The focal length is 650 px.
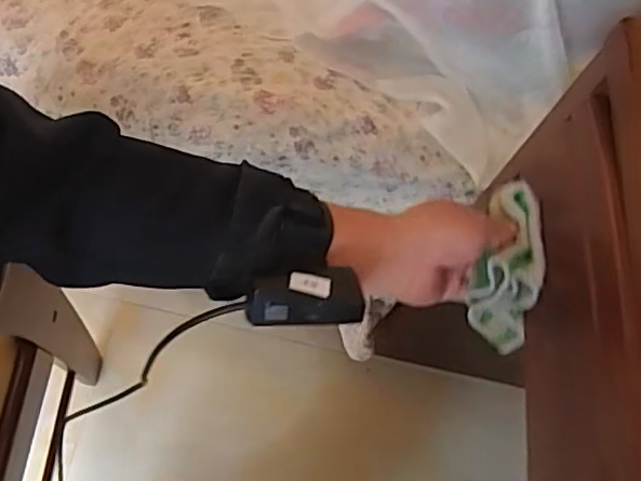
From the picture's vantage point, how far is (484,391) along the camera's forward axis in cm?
109.9

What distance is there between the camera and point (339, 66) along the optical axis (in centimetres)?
70.2

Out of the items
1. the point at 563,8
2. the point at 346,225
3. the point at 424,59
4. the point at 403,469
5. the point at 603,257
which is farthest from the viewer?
the point at 403,469

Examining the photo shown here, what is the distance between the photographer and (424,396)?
1089 millimetres

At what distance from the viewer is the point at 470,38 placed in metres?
0.676

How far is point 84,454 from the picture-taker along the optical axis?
956 mm

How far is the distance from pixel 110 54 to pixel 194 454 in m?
0.647

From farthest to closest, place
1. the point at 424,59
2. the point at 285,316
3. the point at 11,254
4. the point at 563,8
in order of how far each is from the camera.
the point at 424,59 → the point at 563,8 → the point at 285,316 → the point at 11,254

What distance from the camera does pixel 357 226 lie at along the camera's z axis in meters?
0.451

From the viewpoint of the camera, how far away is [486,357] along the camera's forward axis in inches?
43.56

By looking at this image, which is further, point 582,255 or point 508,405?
point 508,405

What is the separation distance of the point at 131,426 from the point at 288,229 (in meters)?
0.724

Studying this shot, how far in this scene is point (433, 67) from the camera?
705 mm

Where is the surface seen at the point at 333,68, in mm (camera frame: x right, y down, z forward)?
(11, -187, 700)

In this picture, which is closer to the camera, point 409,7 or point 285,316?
point 285,316

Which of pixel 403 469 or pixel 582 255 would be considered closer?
pixel 582 255

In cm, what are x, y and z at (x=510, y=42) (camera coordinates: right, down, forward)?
(18.2, -19.7, 66.8)

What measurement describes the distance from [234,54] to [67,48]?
0.186 meters

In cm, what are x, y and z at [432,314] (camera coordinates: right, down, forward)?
(16.8, 11.2, 110.2)

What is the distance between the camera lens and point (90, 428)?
0.978 meters

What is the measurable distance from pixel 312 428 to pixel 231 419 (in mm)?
128

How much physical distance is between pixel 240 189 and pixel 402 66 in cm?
35.5

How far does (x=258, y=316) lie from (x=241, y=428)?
2.336ft
